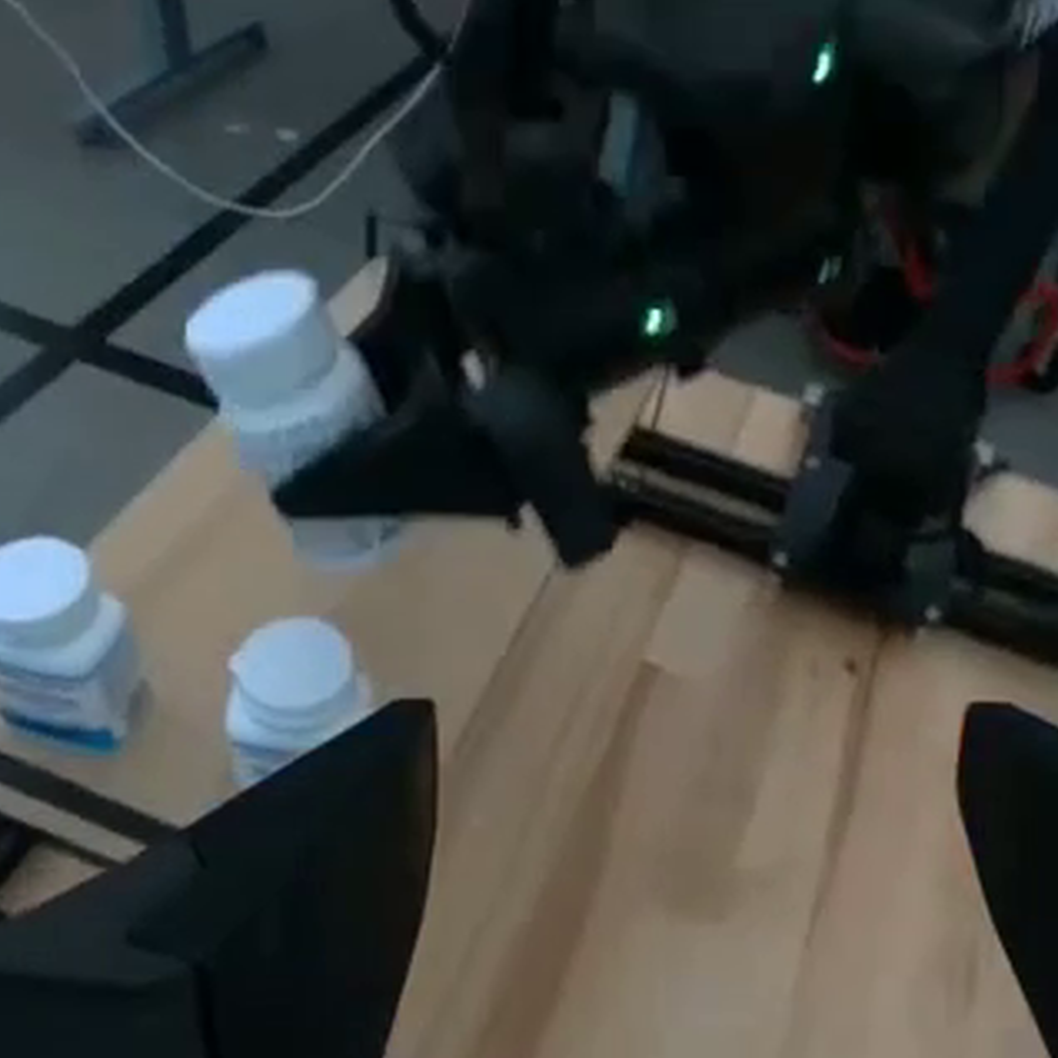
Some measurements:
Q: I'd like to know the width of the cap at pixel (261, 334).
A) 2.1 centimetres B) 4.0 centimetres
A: B) 4.0 centimetres
